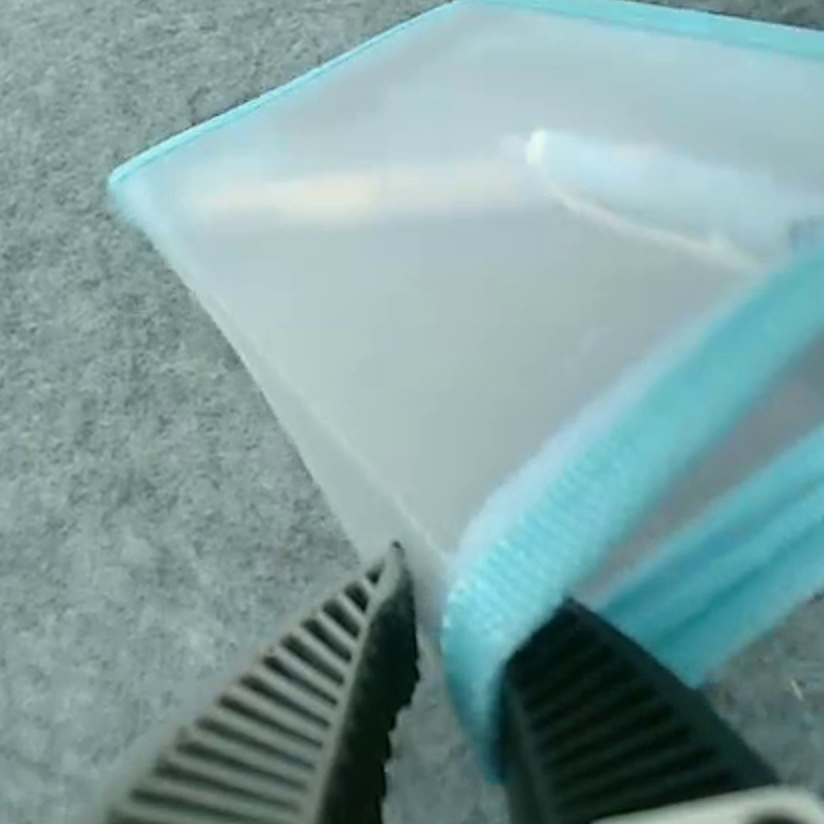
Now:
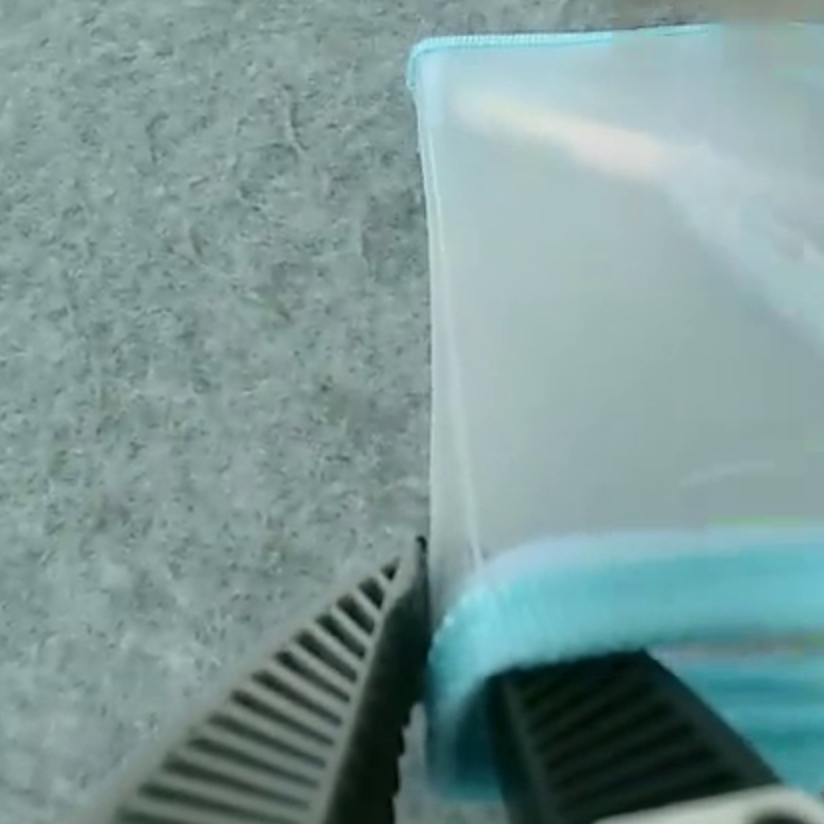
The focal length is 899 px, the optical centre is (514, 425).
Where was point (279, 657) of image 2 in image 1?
on the gripper
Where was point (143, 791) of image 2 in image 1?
on the gripper
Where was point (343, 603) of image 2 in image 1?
on the gripper
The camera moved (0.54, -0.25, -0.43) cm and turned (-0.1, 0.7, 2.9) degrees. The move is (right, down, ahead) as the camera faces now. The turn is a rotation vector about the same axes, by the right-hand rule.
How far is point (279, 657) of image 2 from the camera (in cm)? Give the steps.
Same point in image 1: it moves with the camera, so can't triangulate
Estimated depth ≈ 10.0 cm
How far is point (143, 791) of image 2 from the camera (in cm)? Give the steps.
Same point in image 1: it moves with the camera, so can't triangulate
Estimated depth ≈ 8.1 cm
